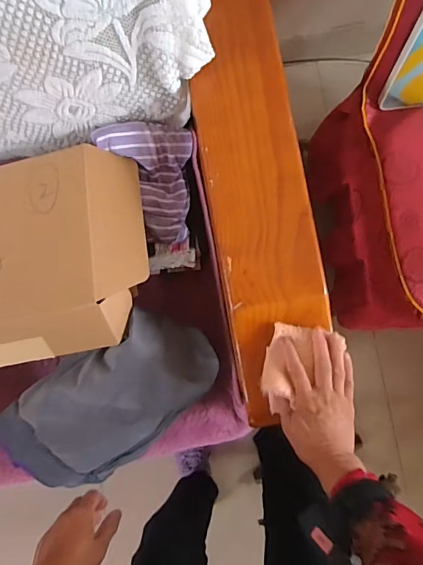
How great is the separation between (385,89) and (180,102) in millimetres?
367

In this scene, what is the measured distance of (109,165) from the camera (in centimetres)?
64.6

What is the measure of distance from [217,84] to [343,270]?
0.524m

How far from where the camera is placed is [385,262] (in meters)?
0.797

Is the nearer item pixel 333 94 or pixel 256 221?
pixel 256 221

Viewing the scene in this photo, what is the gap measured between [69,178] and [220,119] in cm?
25.1

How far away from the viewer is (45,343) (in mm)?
649

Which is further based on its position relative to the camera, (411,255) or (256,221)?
(411,255)

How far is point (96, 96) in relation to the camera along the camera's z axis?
60.0 centimetres

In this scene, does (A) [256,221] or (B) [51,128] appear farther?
(B) [51,128]

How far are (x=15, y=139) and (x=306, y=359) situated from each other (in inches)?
22.45

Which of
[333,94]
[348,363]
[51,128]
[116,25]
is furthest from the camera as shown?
[333,94]

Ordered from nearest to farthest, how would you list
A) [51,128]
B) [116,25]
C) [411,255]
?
[116,25] → [51,128] → [411,255]

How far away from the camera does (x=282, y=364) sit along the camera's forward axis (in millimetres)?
572

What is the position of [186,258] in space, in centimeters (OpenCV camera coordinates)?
(-4.4, -4.4, 74.2)

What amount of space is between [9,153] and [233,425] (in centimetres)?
63.0

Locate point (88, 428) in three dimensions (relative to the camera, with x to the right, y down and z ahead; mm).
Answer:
(-197, 229, 694)

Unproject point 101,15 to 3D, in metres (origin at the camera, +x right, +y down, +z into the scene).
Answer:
(-0.131, -0.318, 0.475)

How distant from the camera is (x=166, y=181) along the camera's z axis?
2.322 ft

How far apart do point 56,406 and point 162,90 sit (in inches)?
20.11

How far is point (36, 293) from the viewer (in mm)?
637

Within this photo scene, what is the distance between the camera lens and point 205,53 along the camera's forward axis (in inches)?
21.03

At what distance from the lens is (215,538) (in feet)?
3.535
